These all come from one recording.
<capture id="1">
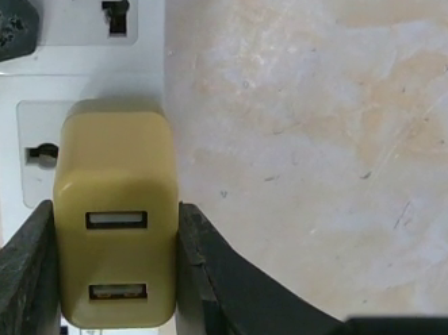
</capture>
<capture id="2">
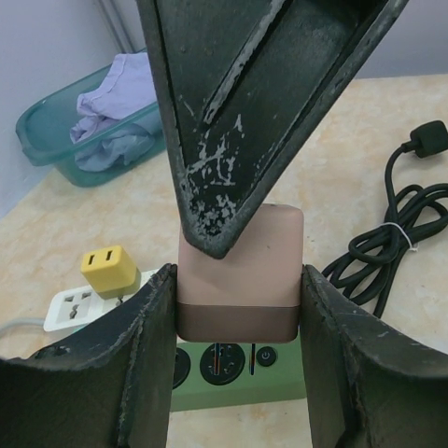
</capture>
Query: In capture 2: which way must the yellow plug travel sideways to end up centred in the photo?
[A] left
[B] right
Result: [B]
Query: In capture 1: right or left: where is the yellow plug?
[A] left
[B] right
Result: [A]
